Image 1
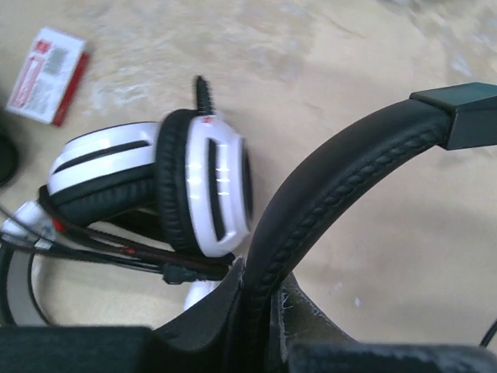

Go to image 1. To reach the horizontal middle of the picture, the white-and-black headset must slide right.
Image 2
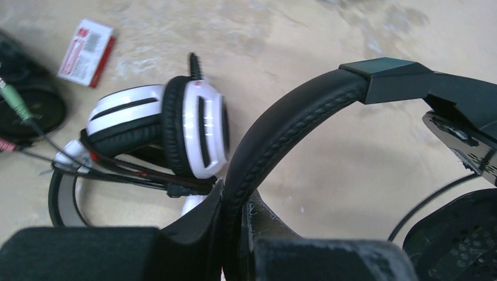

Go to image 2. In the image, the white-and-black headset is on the left.
